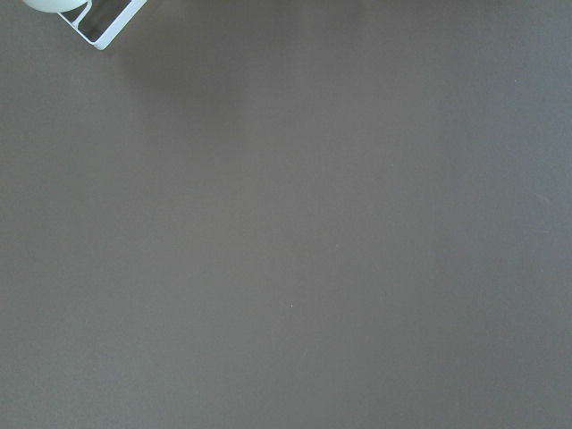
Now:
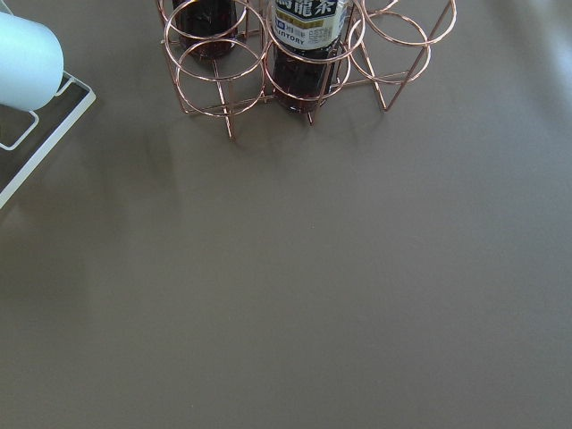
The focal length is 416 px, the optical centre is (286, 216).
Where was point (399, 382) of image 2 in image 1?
[550, 282]
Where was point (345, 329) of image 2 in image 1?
[504, 215]
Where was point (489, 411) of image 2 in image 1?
out of view
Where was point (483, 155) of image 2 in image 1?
out of view
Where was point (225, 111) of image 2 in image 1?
out of view
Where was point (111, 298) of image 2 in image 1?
[258, 137]
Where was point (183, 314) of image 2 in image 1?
[331, 166]
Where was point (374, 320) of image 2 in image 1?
[539, 212]
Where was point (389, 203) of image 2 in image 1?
out of view
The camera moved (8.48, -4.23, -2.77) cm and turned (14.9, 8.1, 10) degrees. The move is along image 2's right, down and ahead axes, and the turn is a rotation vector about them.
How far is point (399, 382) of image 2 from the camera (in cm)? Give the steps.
Same point in image 1: (550, 282)
Lens distortion: small
Corrected for the turn = (550, 282) rotated by (-14.9, -8.1, -10) degrees = (503, 347)
Disparity in x = 503 − 399 = 104 px
Pixels from centre = 503 − 286 = 217 px
Depth = (focal length × move right − pixels from centre × move ahead) / disparity = (416 × 8.48 − 217 × (-2.77)) / 104 = (3527.68 − (-601.09)) / 104 = 4128.77 / 104 = 39.7 cm
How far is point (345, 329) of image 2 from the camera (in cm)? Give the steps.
Same point in image 1: (504, 215)
Lens distortion: small
Corrected for the turn = (504, 215) rotated by (-14.9, -8.1, -10) degrees = (443, 290)
Disparity in x = 443 − 345 = 98 px
Pixels from centre = 443 − 286 = 157 px
Depth = (focal length × move right − pixels from centre × move ahead) / disparity = (416 × 8.48 − 157 × (-2.77)) / 98 = (3527.68 − (-434.89)) / 98 = 3962.57 / 98 = 40.4 cm
